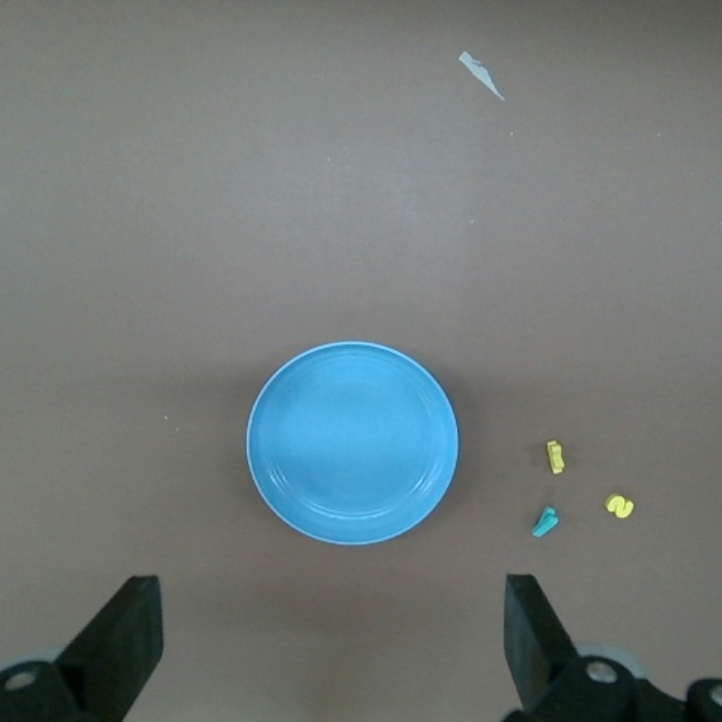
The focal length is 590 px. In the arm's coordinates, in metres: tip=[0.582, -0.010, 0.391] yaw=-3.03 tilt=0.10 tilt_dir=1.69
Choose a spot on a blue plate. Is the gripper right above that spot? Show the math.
Blue plate: at (352, 442)
Spot straight below the gripper: (360, 354)
Gap right in the image ~ -0.010 m
Gap up in the image ~ -0.087 m
Image right, in the arm's axes = (cos(yaw), sin(yaw)) = (cos(-3.03), sin(-3.03)) = (-0.994, -0.111)
Image up, in the arm's axes = (-sin(yaw), cos(yaw)) = (0.111, -0.994)
Move = gap right * image right + gap up * image up = -0.010 * (-0.994, -0.111) + (-0.087) * (0.111, -0.994) = (0.000, 0.088) m
Target = tip + move = (0.582, -0.010) + (0.000, 0.088) = (0.582, 0.078) m
Distance to move = sqrt(0.000**2 + 0.088**2) = 0.088 m
Lined up (within 0.02 m)? 0.088 >= 0.02, so no
